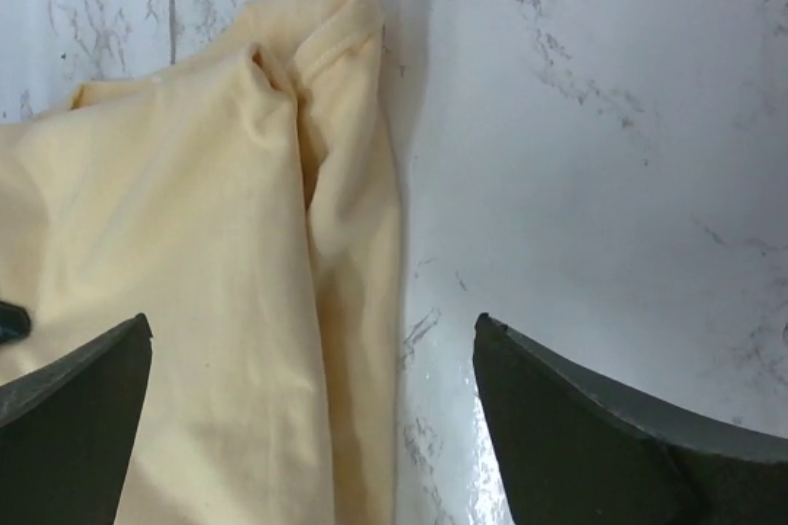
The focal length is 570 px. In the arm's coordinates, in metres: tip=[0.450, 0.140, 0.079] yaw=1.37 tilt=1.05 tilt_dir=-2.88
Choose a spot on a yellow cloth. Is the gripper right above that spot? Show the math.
Yellow cloth: pixel (212, 194)
Where the gripper would land: (423, 316)
Error right in the picture ≈ -0.073 m
Error up in the picture ≈ 0.045 m
Picture right, in the arm's axes = (cos(yaw), sin(yaw)) = (cos(1.37), sin(1.37)) = (0.199, 0.980)
Picture up, in the arm's axes = (-sin(yaw), cos(yaw)) = (-0.980, 0.199)
Move = error right × picture right + error up × picture up = -0.073 × (0.199, 0.980) + 0.045 × (-0.980, 0.199) = (-0.059, -0.063) m
Target = tip + move = (0.450, 0.140) + (-0.059, -0.063) = (0.391, 0.077) m
Distance to move = √((-0.059)² + (-0.063)²) = 0.086 m
Lined up (within 0.02 m)? 0.086 ≥ 0.02, so no
